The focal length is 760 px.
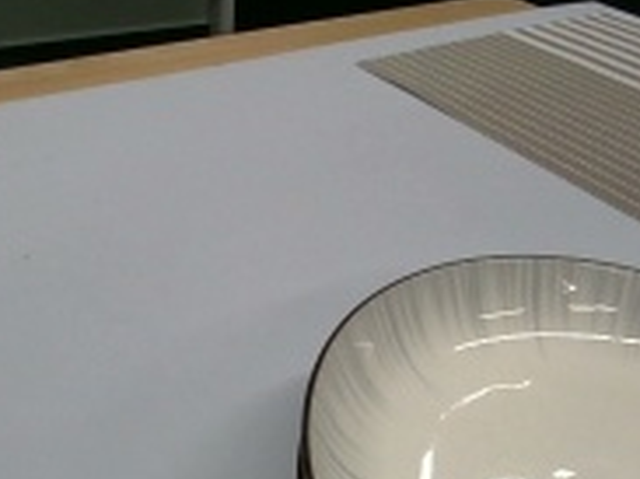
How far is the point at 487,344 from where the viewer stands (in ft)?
0.866

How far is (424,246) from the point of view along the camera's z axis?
0.356m

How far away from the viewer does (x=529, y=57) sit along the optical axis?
1.881ft

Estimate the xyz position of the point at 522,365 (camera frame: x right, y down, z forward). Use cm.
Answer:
(6.8, 4.3, 26.5)

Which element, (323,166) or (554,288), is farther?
(323,166)

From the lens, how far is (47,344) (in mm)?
272

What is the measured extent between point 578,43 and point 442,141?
225 mm

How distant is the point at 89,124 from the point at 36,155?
0.149 ft

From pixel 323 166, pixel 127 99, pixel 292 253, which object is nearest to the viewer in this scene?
pixel 292 253

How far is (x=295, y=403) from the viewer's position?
0.263m

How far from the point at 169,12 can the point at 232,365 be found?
168.8 cm

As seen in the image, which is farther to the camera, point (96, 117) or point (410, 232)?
point (96, 117)

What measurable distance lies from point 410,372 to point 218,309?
0.294 feet

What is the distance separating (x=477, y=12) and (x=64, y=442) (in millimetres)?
595

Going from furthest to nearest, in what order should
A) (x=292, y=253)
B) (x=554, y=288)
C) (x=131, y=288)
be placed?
(x=292, y=253)
(x=131, y=288)
(x=554, y=288)

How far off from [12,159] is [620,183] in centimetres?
32.1

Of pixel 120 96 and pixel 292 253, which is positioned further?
pixel 120 96

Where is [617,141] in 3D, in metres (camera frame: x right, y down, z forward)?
(0.173, -0.057, 0.466)

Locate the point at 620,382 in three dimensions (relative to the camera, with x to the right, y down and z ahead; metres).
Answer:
(0.101, 0.049, 0.268)

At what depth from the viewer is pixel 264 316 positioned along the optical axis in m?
0.300

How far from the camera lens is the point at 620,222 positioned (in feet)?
1.288

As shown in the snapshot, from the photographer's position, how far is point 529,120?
1.575 feet

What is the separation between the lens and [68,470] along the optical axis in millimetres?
227
